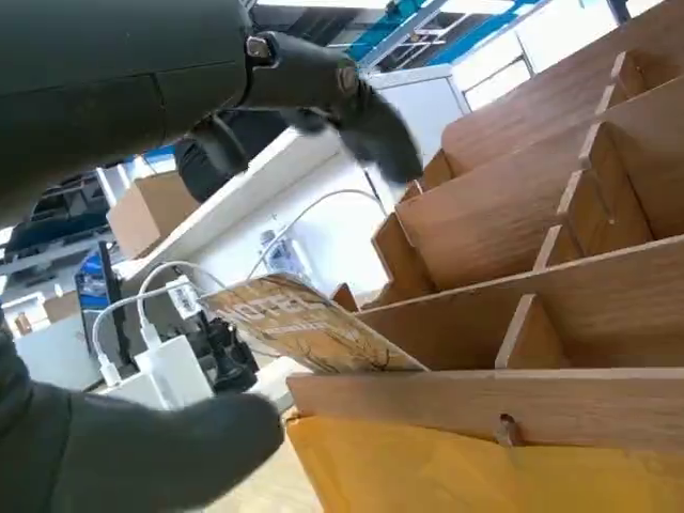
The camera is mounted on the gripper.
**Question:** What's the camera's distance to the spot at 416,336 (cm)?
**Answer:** The depth is 15.6cm.

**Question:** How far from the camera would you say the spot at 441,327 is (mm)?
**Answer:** About 148mm.

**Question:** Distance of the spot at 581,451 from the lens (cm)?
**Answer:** That's 10.1cm.

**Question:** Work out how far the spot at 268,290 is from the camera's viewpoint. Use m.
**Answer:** Estimated at 0.118m.

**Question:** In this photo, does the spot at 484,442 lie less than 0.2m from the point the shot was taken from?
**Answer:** yep

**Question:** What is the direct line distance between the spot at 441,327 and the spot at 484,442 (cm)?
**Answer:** I get 3.9cm.

